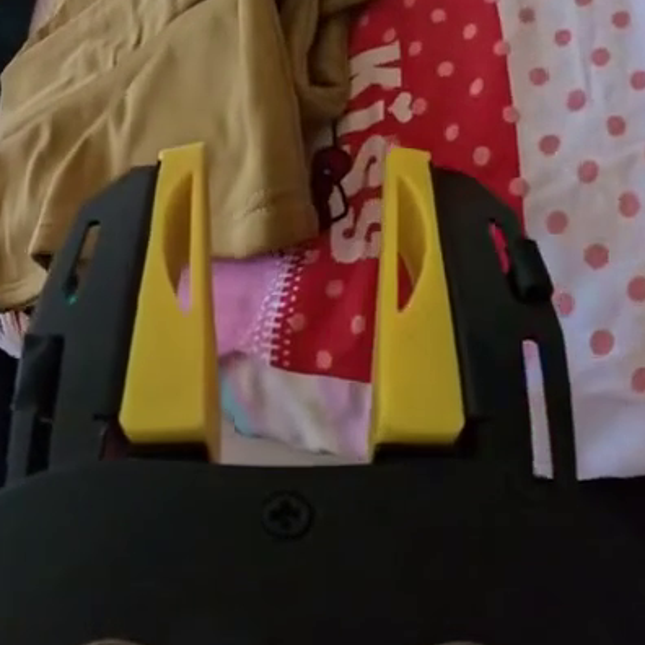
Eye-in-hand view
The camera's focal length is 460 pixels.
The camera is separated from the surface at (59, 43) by 13.4 inches.
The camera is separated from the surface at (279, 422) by 8.6 inches.
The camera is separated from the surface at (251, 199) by 6.8 inches.
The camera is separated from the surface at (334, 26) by 7.1 inches.
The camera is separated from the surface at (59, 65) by 13.4 inches.
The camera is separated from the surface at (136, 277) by 3.2 inches.
